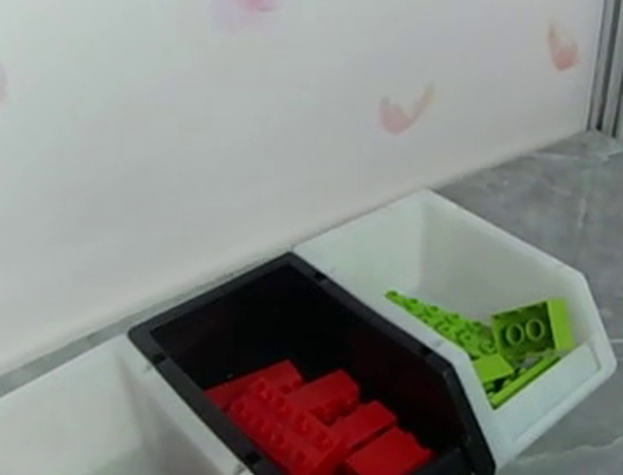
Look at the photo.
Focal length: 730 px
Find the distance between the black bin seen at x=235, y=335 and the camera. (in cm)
44.5 cm
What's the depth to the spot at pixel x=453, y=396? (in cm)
36.1 cm
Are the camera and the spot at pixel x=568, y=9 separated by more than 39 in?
no
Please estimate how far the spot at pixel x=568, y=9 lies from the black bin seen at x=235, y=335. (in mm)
534 mm
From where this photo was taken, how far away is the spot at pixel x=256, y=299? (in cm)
44.4 cm
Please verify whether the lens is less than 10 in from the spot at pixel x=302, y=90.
no
